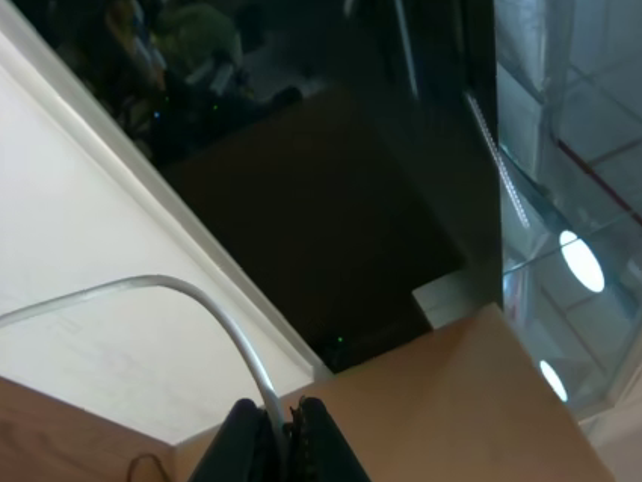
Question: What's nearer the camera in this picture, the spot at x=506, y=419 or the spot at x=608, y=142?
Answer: The spot at x=506, y=419 is the nearer one.

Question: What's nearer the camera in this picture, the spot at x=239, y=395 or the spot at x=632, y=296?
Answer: The spot at x=239, y=395 is the nearer one.

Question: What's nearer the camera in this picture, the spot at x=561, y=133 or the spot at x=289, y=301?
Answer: The spot at x=289, y=301 is the nearer one.

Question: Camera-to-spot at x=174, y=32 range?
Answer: About 0.508 meters from the camera.

